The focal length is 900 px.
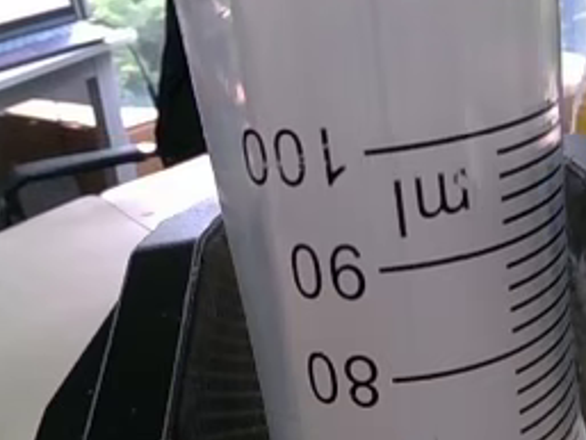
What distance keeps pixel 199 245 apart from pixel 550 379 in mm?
33

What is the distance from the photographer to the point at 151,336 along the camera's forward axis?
0.071 meters

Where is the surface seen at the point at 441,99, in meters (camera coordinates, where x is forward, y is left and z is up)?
(0.069, -0.011, 0.009)

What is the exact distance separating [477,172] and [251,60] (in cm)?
2.0

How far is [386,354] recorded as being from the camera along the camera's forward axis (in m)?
0.075

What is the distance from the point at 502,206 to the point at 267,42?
2.3 centimetres

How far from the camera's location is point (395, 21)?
2.63 inches

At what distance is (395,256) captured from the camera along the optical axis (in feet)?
0.236

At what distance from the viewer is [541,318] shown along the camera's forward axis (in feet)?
0.255

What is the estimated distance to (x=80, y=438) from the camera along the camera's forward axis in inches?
2.52

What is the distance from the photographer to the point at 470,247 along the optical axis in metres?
0.073

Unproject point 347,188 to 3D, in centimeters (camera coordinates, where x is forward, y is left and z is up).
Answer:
(7.1, -0.4, 0.3)

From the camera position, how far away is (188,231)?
84 millimetres

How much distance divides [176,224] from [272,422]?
0.80 inches

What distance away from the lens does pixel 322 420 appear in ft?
0.262

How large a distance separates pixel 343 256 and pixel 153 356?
1.7 cm

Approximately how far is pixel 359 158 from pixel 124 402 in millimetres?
25

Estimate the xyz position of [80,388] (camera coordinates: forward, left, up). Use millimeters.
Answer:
(68, 16, -12)
